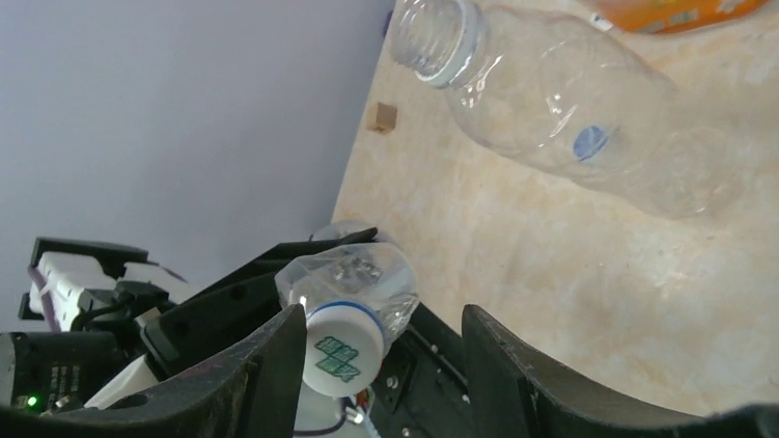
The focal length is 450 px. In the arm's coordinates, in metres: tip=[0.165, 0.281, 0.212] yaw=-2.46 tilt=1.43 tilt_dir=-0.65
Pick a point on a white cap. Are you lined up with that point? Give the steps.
White cap: at (345, 332)
Spot straight below the gripper: (694, 364)
Offset right in the picture ~ -0.009 m
Offset up in the picture ~ -0.007 m, ignoring height (the point only appears above the landing spot because of the viewpoint)
Picture right, in the arm's axes = (cos(yaw), sin(yaw)) = (cos(-2.46), sin(-2.46)) = (-0.777, -0.630)
Picture up, in the arm's axes = (-sin(yaw), cos(yaw)) = (0.630, -0.777)
Move = offset right * picture right + offset up * picture up = -0.009 * (-0.777, -0.630) + (-0.007) * (0.630, -0.777) = (0.003, 0.011) m
Goal = tip + move = (0.165, 0.281) + (0.003, 0.011) = (0.168, 0.292) m
Length of the move = sqrt(0.003**2 + 0.011**2) = 0.011 m
Lined up (within 0.02 m)? 0.011 < 0.02, so yes
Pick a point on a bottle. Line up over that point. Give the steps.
Bottle: at (559, 100)
Spot straight below the gripper: (694, 364)
Offset right in the picture ~ 0.047 m, ignoring height (the point only appears left of the landing spot because of the viewpoint)
Offset up in the picture ~ 0.078 m
Picture right, in the arm's axes = (cos(yaw), sin(yaw)) = (cos(-2.46), sin(-2.46)) = (-0.777, -0.630)
Picture up, in the arm's axes = (-sin(yaw), cos(yaw)) = (0.630, -0.777)
Move = offset right * picture right + offset up * picture up = 0.047 * (-0.777, -0.630) + 0.078 * (0.630, -0.777) = (0.013, -0.090) m
Goal = tip + move = (0.165, 0.281) + (0.013, -0.090) = (0.178, 0.191) m
Length of the move = sqrt(0.013**2 + (-0.090)**2) = 0.091 m
Lined up before the move (within 0.02 m)? 0.091 >= 0.02, so no
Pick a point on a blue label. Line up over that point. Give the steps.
Blue label: at (589, 141)
Spot straight below the gripper: (694, 364)
Offset right in the picture ~ 0.041 m, ignoring height (the point only appears left of the landing spot because of the viewpoint)
Offset up in the picture ~ 0.072 m
Picture right, in the arm's axes = (cos(yaw), sin(yaw)) = (cos(-2.46), sin(-2.46)) = (-0.777, -0.630)
Picture up, in the arm's axes = (-sin(yaw), cos(yaw)) = (0.630, -0.777)
Move = offset right * picture right + offset up * picture up = 0.041 * (-0.777, -0.630) + 0.072 * (0.630, -0.777) = (0.014, -0.082) m
Goal = tip + move = (0.165, 0.281) + (0.014, -0.082) = (0.179, 0.199) m
Length of the move = sqrt(0.014**2 + (-0.082)**2) = 0.083 m
Lined up before the move (within 0.02 m)? 0.083 >= 0.02, so no
